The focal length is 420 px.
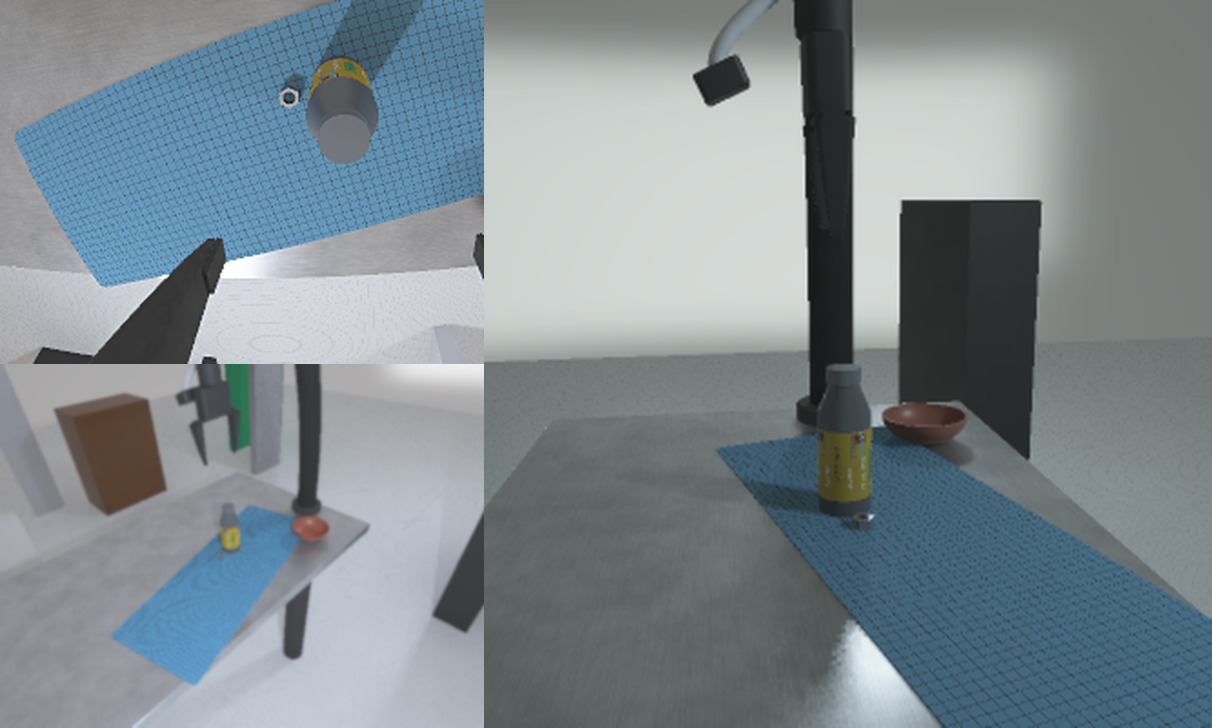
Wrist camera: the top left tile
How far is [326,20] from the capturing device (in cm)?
31.9

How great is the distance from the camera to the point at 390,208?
0.386 m

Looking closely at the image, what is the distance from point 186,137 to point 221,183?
0.180ft

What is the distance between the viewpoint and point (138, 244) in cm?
46.6

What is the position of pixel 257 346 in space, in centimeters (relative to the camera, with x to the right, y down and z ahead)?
(3.8, 66.3, 162.7)

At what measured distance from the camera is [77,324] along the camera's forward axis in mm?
1797

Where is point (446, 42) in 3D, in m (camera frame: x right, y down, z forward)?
(0.165, -0.116, 0.304)

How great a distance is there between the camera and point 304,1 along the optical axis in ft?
1.038

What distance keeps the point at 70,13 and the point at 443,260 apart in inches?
17.80

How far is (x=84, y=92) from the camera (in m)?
0.394

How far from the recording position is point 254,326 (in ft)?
5.155

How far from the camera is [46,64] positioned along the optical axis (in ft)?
1.276

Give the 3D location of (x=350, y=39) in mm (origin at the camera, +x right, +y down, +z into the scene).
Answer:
(85, -117, 321)

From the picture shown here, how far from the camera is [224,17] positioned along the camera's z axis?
0.336 metres
